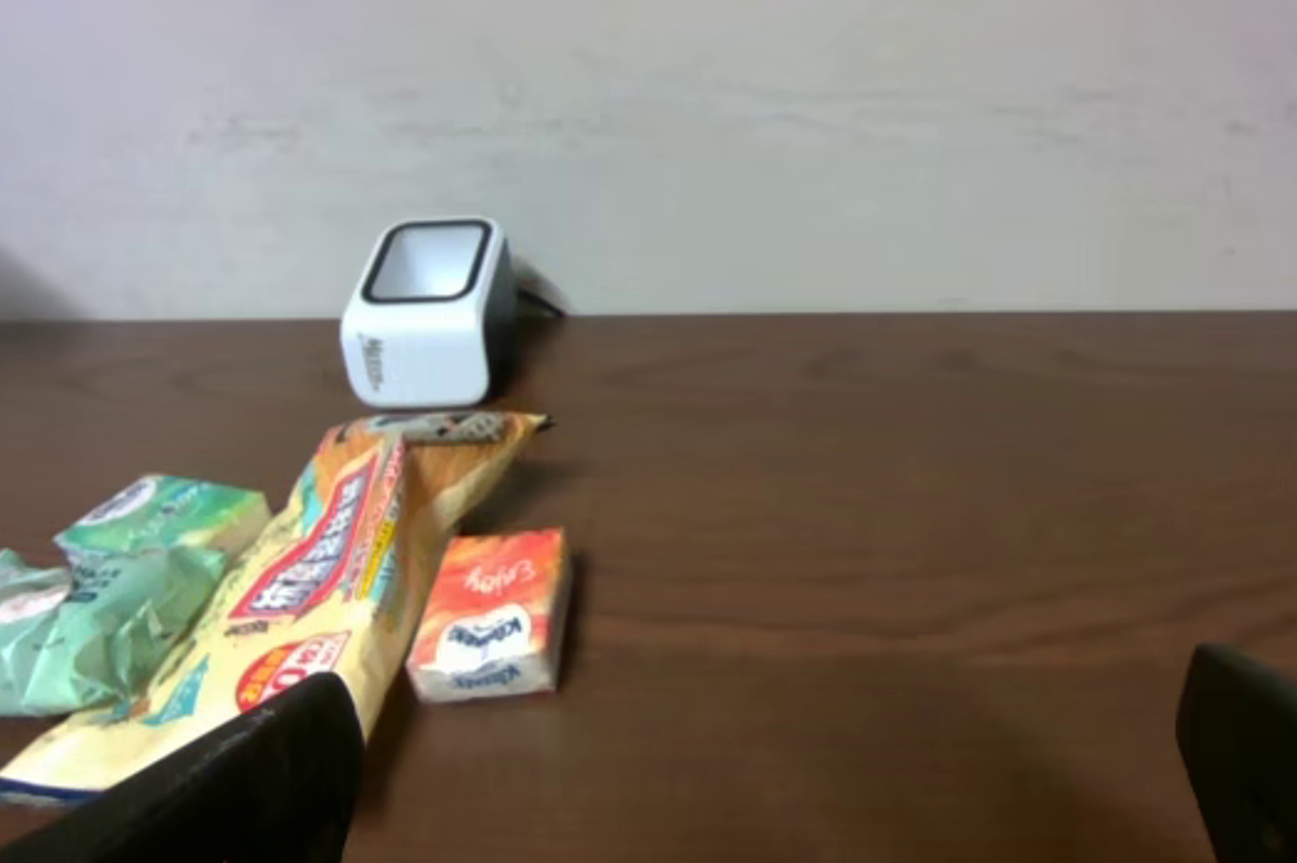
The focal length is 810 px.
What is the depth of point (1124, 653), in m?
0.312
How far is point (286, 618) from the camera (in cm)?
29.6
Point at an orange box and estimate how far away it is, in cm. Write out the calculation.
Position in the image: (487, 648)
Opposite edges: (423, 623), (563, 608)
Apparent size = √((563 - 423)² + (623 - 608)²) = 141 px
Actual size ≈ 5.3 cm
Distance from the camera = focal length × actual size / apparent size = 810 × 5.3 / 141 = 30.4 cm
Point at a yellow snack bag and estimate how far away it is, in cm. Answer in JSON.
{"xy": [316, 606], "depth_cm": 29.8}
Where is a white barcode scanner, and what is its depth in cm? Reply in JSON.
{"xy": [425, 323], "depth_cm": 47.9}
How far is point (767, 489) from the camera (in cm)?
41.6
